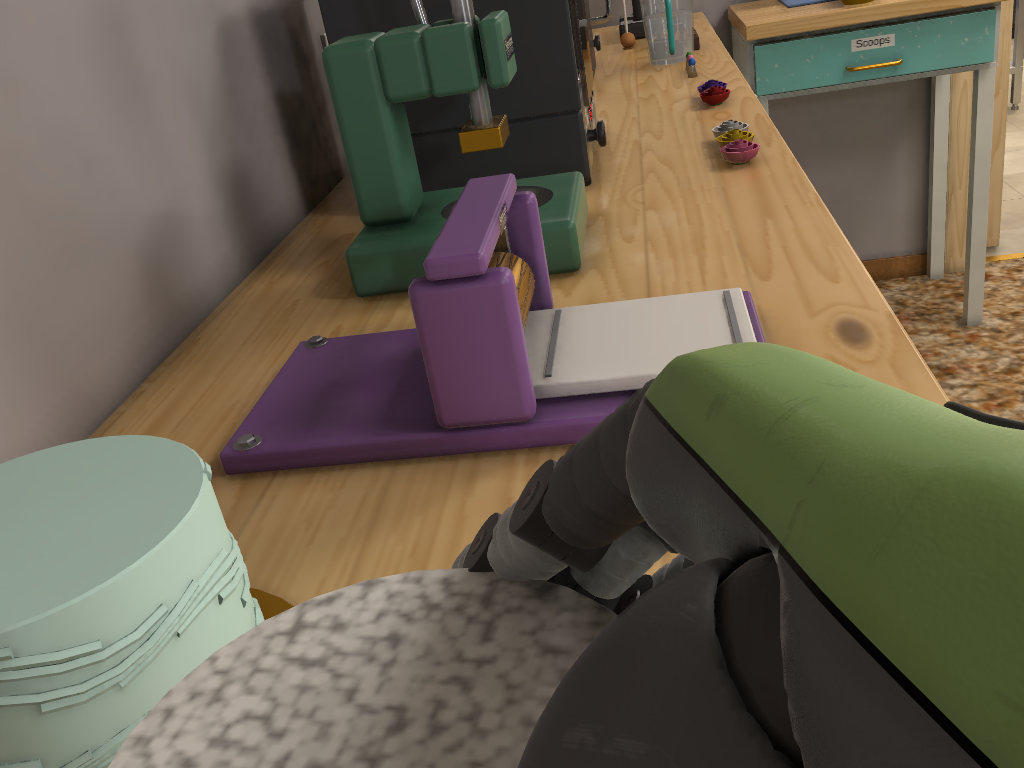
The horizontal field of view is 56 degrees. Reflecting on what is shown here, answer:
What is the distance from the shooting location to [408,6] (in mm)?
1158

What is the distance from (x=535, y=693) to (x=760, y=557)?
79 millimetres

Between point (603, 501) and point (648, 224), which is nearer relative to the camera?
point (603, 501)

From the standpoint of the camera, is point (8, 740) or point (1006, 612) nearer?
point (1006, 612)

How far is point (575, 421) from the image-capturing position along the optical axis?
651mm

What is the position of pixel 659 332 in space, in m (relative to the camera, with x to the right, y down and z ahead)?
(0.110, -0.039, 0.718)

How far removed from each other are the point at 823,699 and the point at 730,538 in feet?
0.093

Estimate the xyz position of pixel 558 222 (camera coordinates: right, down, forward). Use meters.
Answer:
(0.046, -0.159, 0.944)

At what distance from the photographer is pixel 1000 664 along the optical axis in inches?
2.41

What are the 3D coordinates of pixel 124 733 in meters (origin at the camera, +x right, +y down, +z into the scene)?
(-0.159, 0.144, 0.395)

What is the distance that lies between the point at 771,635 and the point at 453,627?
0.344 ft

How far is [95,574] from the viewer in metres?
0.382

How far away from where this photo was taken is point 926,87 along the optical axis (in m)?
2.754

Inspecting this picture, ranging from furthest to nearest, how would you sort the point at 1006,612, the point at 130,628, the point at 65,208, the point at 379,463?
the point at 65,208 > the point at 379,463 > the point at 130,628 > the point at 1006,612

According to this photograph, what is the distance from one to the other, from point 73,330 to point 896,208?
8.724 ft

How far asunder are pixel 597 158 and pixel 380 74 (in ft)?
1.606

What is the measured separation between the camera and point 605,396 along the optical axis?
67.3 cm

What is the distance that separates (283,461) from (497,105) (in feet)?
2.188

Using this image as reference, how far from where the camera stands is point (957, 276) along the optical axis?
9.652 ft

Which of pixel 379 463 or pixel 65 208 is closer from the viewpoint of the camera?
pixel 379 463

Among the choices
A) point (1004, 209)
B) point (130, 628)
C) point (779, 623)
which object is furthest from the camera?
point (1004, 209)

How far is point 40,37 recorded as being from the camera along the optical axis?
2.625ft

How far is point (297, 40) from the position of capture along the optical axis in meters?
1.398
